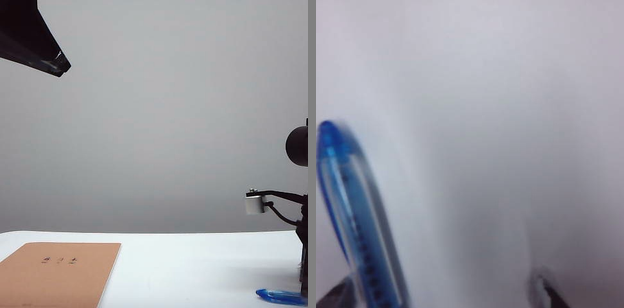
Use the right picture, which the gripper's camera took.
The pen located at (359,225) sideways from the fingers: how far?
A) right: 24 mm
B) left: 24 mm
B
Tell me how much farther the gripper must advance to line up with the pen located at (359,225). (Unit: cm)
0.7 cm
